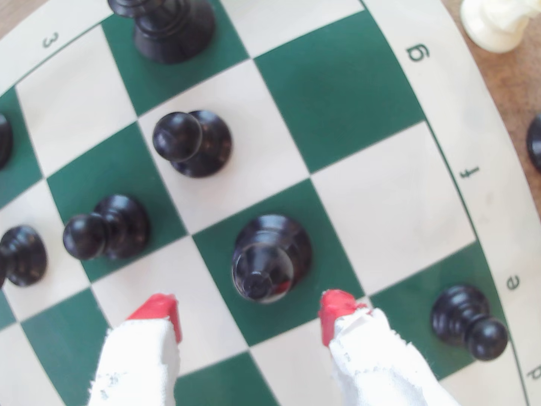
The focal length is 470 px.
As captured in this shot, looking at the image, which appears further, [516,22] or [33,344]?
[33,344]

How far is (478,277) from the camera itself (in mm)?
125

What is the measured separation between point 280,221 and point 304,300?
24 mm

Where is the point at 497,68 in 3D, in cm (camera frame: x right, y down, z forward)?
(7.0, -4.2, 12.3)

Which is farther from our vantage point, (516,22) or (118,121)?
(118,121)

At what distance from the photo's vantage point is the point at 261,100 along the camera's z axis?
0.418 ft

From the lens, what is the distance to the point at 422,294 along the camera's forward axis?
0.414ft

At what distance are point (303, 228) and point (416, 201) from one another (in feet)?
0.108

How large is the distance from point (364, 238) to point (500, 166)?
48mm

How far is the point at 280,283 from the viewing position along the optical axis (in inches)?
4.44

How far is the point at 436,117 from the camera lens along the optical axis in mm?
124

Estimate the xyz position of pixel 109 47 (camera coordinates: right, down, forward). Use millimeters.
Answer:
(-51, -49, 129)

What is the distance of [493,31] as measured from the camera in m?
0.113

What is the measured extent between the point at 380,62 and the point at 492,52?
0.038 m

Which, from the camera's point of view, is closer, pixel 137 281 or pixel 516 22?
pixel 516 22

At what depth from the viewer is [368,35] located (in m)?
0.124

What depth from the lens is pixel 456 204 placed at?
0.409 feet

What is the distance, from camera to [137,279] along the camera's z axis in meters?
0.132

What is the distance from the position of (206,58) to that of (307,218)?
0.055 meters

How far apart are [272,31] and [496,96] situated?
0.071 m

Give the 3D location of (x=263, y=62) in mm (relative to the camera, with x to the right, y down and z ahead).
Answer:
(-2, -40, 127)
